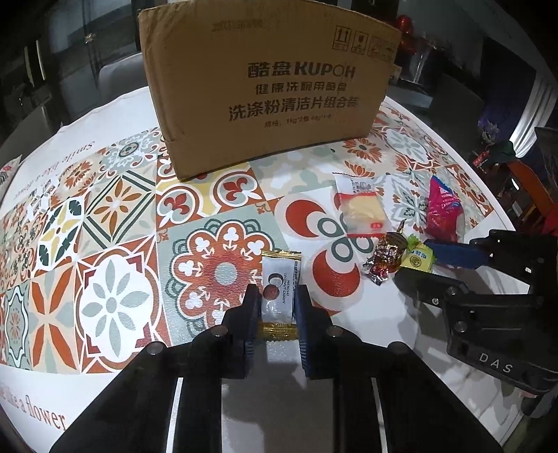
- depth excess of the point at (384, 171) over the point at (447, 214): 6.3 centimetres
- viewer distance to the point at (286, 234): 15.4 centimetres
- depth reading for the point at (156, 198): 16.8 centimetres
